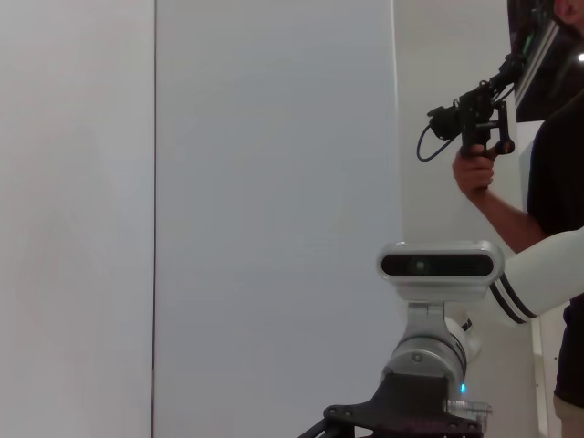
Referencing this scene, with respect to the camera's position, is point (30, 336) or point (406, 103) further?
point (406, 103)

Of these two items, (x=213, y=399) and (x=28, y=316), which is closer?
(x=28, y=316)

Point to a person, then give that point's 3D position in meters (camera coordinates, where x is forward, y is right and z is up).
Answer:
[556, 182], at (0.936, 0.450, 0.064)

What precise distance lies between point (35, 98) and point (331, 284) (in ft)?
1.477

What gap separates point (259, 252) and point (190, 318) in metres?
0.145

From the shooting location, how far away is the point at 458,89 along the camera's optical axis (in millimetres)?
1656

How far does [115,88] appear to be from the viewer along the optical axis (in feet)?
2.588

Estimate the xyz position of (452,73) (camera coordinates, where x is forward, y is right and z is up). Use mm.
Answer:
(1666, 494, 441)

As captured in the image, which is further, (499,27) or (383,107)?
(499,27)

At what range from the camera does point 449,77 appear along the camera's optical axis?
5.463 ft

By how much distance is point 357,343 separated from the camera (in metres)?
0.785

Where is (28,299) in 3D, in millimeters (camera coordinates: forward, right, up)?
(587, -269, -82)

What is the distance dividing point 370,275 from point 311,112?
0.261m

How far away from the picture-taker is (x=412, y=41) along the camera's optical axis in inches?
66.97

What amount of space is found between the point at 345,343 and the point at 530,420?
1.000 metres

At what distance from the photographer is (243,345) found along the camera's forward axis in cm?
81.4

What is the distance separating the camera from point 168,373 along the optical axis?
82.9cm

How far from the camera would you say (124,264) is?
30.75 inches
